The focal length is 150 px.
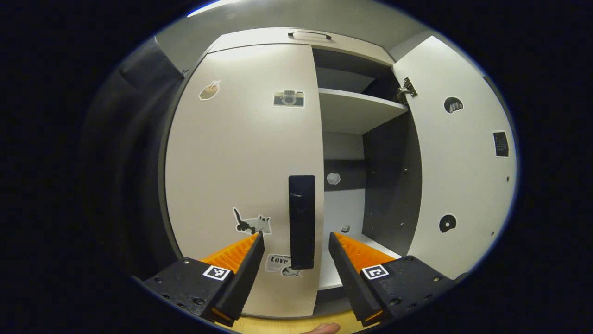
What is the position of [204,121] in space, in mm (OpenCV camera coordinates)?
(-134, -80, 176)

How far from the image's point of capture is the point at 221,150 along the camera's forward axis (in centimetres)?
17.8

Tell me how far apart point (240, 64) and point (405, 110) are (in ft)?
1.200

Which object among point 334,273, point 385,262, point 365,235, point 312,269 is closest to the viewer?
point 385,262

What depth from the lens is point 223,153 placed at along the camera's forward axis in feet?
0.583

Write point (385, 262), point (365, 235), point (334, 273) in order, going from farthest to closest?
point (365, 235) > point (334, 273) > point (385, 262)

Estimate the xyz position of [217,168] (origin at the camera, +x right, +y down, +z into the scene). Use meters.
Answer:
(-0.104, -0.001, 0.176)

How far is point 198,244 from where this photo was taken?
166 mm

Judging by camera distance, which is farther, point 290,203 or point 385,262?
point 290,203

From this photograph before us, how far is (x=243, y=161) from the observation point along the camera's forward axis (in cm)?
18.0

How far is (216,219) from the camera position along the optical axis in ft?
0.565

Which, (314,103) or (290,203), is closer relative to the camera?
(290,203)

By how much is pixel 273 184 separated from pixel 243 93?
6.26 inches

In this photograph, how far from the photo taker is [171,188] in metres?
0.163

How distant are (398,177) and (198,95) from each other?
0.479m

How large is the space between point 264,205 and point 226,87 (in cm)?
21.1

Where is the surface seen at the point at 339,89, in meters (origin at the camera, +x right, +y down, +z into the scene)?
(0.151, -0.316, 0.431)

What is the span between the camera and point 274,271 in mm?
180

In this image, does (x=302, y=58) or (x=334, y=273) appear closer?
(x=302, y=58)

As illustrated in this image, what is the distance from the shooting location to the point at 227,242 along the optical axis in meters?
0.173

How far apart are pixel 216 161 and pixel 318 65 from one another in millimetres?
361

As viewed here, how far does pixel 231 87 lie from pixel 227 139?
102 millimetres

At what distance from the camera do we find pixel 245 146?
18.2cm
